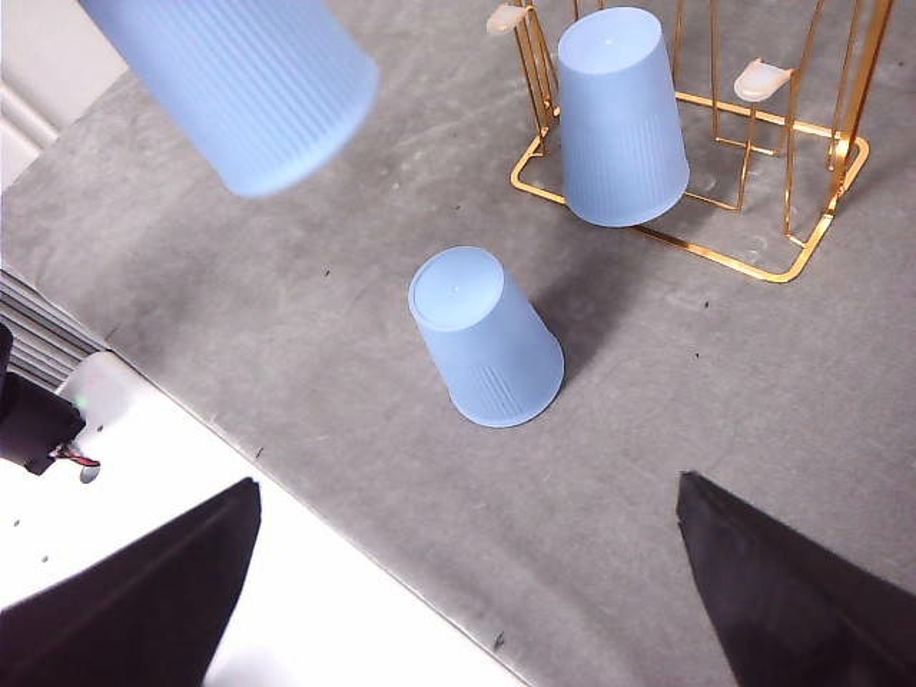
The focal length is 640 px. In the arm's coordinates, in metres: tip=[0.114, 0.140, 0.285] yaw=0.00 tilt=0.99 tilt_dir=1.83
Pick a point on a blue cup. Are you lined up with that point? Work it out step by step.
Blue cup: pixel (497, 358)
Spot straight below the gripper: (652, 664)
Error right in the image ≈ -0.055 m
Error up in the image ≈ 0.149 m
Image right, in the arm's axes = (cos(yaw), sin(yaw)) = (cos(0.00), sin(0.00)) = (1.000, 0.000)
Image up, in the arm's axes = (-sin(yaw), cos(yaw)) = (0.000, 1.000)
Move = error right * image right + error up * image up = -0.055 * (1.000, 0.000) + 0.149 * (0.000, 1.000) = (-0.055, 0.149) m
Goal = tip + move = (0.114, 0.140) + (-0.055, 0.149) = (0.059, 0.289) m
Length of the move = sqrt((-0.055)^2 + 0.149^2) = 0.159 m
Lined up (within 0.02 m)? 0.159 >= 0.02, so no
